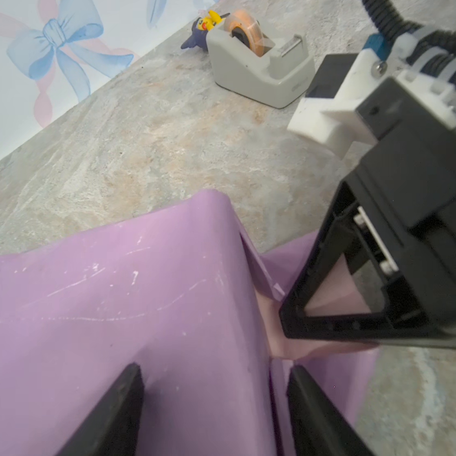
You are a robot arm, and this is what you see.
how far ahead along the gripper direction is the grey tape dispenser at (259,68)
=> About 239 millimeters, forward only.
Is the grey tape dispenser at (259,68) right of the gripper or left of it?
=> right
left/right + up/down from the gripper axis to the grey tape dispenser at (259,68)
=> It's 44 millimeters right and 93 millimeters up in the gripper's frame.
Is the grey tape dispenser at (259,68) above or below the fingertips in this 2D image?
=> In the 2D image, the grey tape dispenser at (259,68) is above the fingertips.
